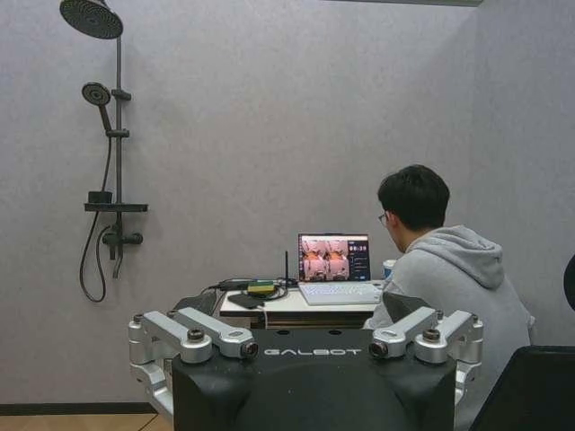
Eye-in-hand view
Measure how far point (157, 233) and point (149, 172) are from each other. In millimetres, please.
318 mm.

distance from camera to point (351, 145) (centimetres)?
185.0 cm.

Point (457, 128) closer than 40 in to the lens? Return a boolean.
False

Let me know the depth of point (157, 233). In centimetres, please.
182.9 cm.

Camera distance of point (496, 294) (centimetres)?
87.8 cm.

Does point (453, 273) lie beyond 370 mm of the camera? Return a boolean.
True

